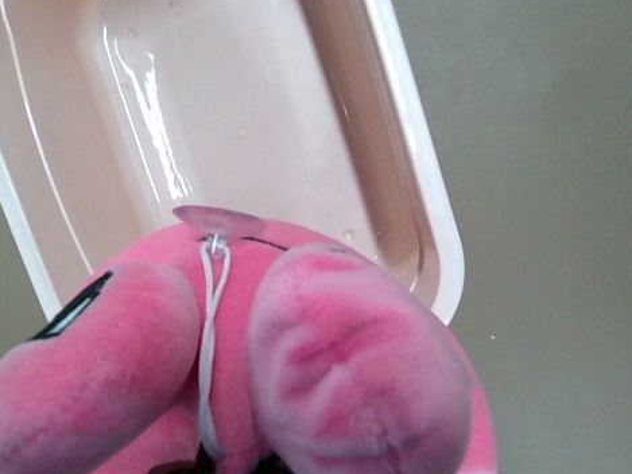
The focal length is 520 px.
**Could you estimate how far the spot at pixel 449,154 is from the camera? Answer in mm. Just the number.**
404

**How far is the toy at pixel 361,362 from me, looking through this camera? Answer in mm. Just the number.**
105

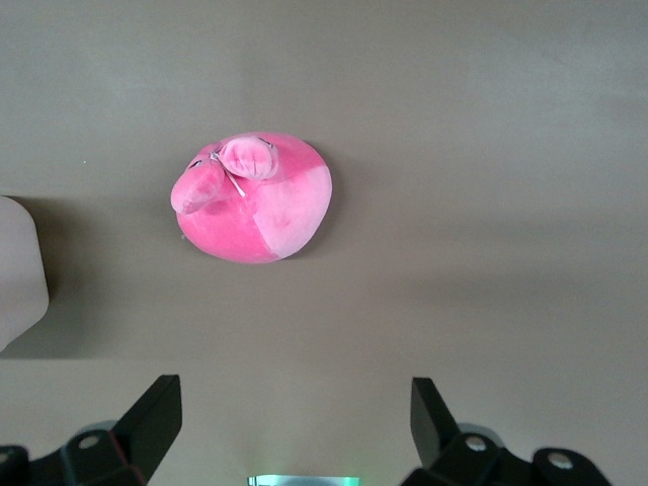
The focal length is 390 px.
**Could you estimate how far the toy at pixel 257,197 is from the camera? Answer in mm. Just the number.**
401

**How far is the spot at pixel 47,335 from me, looking through this camera? Answer in mm. Just the number.**
606

